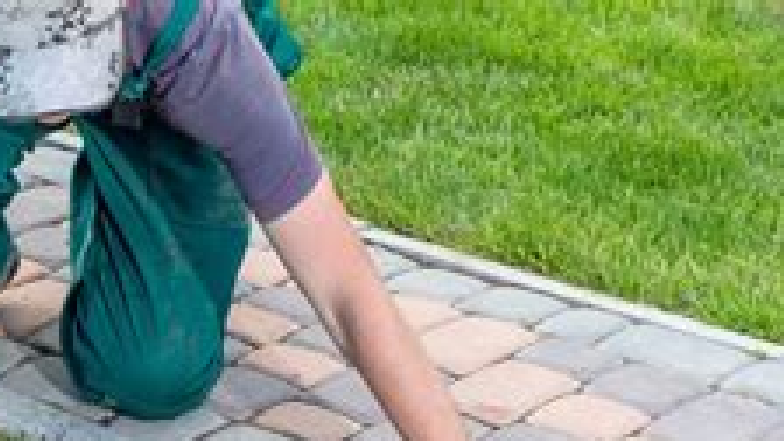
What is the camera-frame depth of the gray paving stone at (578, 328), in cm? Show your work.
Edges: (536, 328), (631, 324)
Physical size across the view ≈ 20.2 cm
Apparent size = √((631 − 536)² + (328 − 324)²) = 95 px
Focal length ≈ 2520 px
Distance = focal length × physical size ÷ apparent size = 2520 × 20.2 ÷ 95 = 535.8 cm
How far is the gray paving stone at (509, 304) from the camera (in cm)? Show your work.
Edges: (463, 306), (568, 307)
Physical size across the view ≈ 22.7 cm
Apparent size = √((568 − 463)² + (307 − 306)²) = 105 px
Distance = focal length × physical size ÷ apparent size = 2520 × 22.7 ÷ 105 = 544.8 cm
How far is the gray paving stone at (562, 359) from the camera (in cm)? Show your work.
Edges: (518, 358), (620, 362)
Physical size across the view ≈ 21.3 cm
Apparent size = √((620 − 518)² + (362 − 358)²) = 102 px
Distance = focal length × physical size ÷ apparent size = 2520 × 21.3 ÷ 102 = 526.2 cm
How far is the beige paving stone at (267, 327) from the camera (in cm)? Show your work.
Edges: (233, 306), (297, 328)
Physical size across the view ≈ 14.4 cm
Apparent size = √((297 − 233)² + (328 − 306)²) = 68 px
Distance = focal length × physical size ÷ apparent size = 2520 × 14.4 ÷ 68 = 533.6 cm
